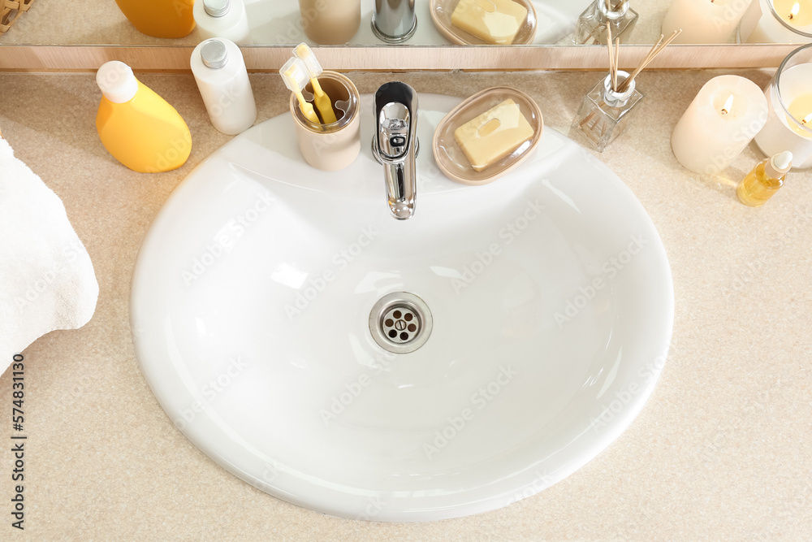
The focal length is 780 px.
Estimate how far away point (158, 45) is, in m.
0.755
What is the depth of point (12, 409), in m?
0.696
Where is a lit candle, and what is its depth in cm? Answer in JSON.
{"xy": [719, 123], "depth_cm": 73.3}
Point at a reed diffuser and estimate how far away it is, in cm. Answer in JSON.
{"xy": [613, 95], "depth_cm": 73.6}
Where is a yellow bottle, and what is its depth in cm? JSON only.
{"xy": [139, 123], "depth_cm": 68.4}
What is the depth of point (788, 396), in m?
0.726
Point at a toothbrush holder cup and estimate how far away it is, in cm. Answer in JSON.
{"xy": [334, 134], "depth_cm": 68.7}
